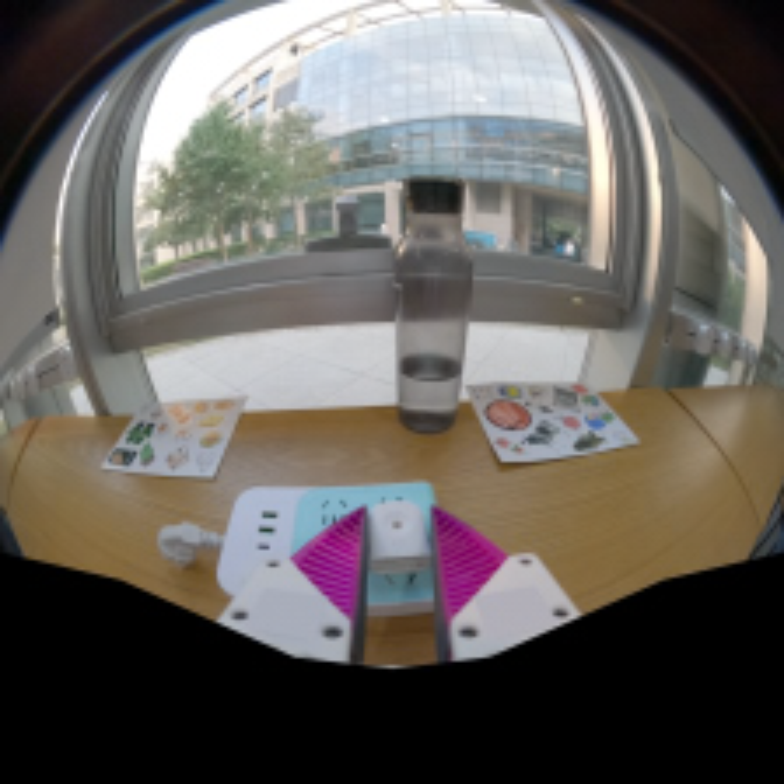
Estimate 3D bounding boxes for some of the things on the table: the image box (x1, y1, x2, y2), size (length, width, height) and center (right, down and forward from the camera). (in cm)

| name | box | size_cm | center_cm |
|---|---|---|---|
| white power plug | [158, 522, 224, 567] | [5.8, 2.2, 4.0] | [-15.4, 12.1, 17.5] |

